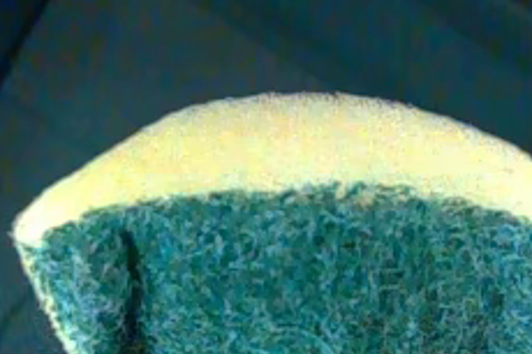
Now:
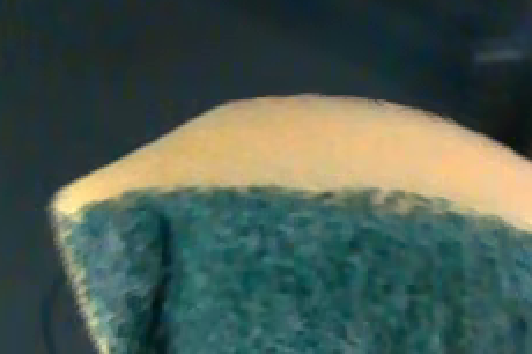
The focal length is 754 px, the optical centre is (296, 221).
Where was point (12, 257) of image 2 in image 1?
hidden
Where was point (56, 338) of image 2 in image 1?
hidden
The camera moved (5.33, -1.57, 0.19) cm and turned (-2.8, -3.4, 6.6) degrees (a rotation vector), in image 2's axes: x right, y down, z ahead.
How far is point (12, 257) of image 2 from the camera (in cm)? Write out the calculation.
Same point in image 1: hidden, so can't triangulate
Depth ≈ 22.3 cm
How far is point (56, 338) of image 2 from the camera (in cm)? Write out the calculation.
Same point in image 1: hidden, so can't triangulate
Depth ≈ 22.3 cm
